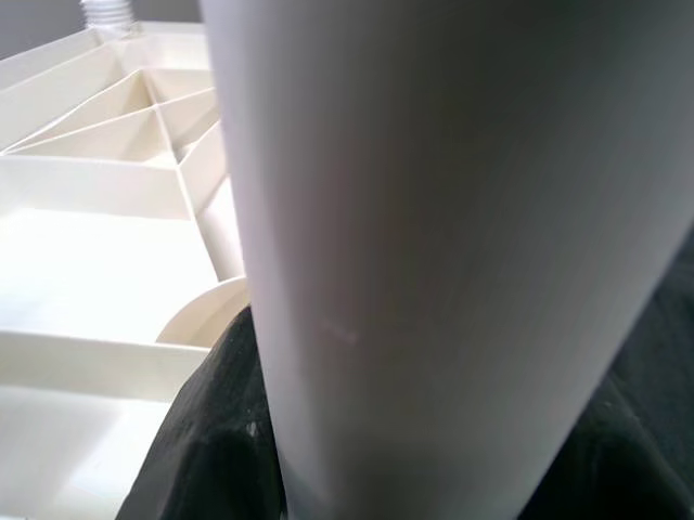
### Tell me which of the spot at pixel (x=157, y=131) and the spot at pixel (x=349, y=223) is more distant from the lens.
The more distant is the spot at pixel (x=157, y=131).

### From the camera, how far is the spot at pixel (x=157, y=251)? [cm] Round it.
21 cm, roughly.

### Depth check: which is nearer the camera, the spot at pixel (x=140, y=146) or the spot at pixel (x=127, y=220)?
It looks like the spot at pixel (x=127, y=220) is nearer.

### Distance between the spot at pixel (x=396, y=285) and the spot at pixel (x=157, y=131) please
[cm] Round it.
Straight line: 31 cm.

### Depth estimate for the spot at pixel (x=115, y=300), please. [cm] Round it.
Roughly 18 cm from the viewpoint.

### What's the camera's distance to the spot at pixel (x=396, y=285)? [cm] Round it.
Somewhere near 5 cm.

